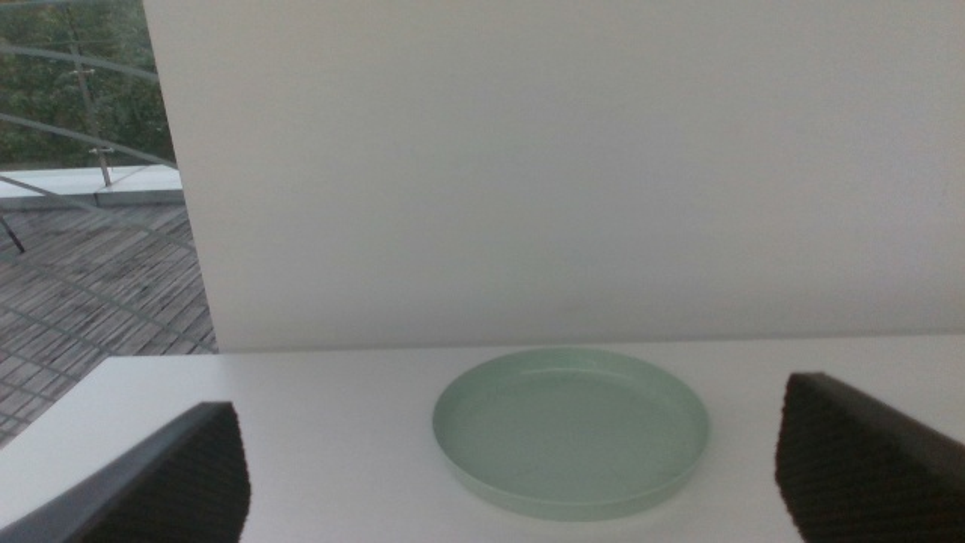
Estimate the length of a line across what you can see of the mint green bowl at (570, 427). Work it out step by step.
Actual span ≈ 18.5 cm
Edge pixels: (436, 434), (707, 434)
Apparent span = 707 - 436 = 271 px
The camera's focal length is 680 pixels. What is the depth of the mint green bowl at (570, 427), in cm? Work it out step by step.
Depth = focal length · actual span / apparent span = 680 · 18.5 / 271 = 46.4 cm
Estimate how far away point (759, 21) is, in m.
0.551
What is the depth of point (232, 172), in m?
0.598
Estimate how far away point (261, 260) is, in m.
0.632
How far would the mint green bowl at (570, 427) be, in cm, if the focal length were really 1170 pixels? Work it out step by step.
Depth = focal length · actual span / apparent span = 1170 · 18.5 / 271 = 79.9 cm
